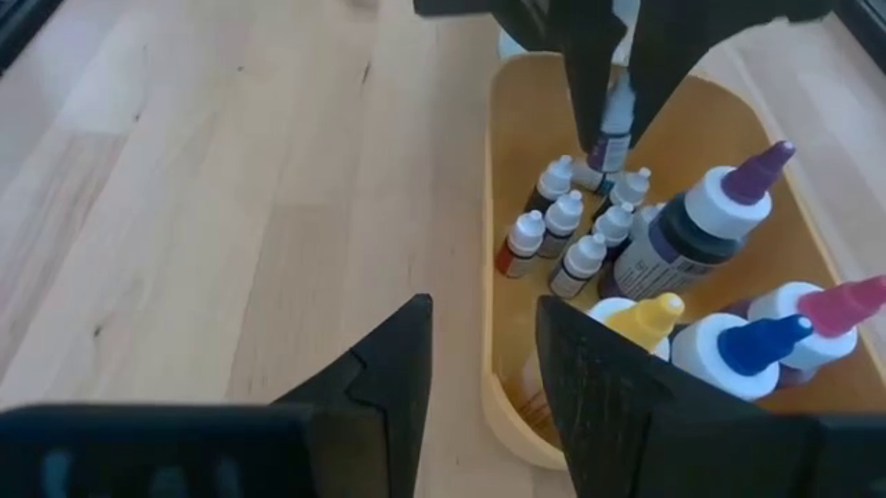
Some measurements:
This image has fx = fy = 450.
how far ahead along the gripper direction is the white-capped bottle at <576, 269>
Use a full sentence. The forward offset of the white-capped bottle at <576, 269> from the gripper's fingertips along the tool axis is 0.112 m.
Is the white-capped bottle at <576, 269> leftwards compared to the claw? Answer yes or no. No
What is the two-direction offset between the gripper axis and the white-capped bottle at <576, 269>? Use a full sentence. Aligning the claw with the white-capped bottle at <576, 269> in the gripper's own frame takes 0.055 m right and 0.032 m down.
